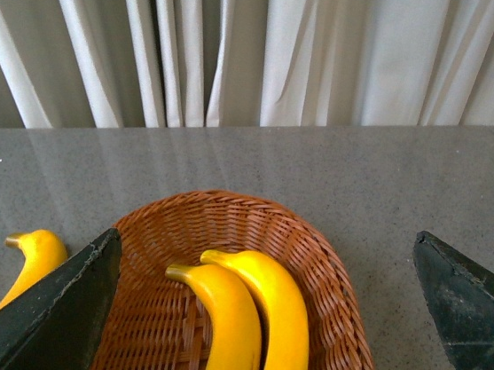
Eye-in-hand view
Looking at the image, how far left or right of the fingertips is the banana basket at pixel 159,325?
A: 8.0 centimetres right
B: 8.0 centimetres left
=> B: 8.0 centimetres left
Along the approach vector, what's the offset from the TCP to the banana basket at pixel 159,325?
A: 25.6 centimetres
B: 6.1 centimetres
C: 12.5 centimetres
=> C: 12.5 centimetres
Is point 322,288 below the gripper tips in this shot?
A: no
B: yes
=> B: yes
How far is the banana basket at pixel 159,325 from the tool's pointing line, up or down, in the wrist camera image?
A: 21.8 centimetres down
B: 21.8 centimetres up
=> A: 21.8 centimetres down
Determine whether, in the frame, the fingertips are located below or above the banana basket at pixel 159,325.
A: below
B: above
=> B: above
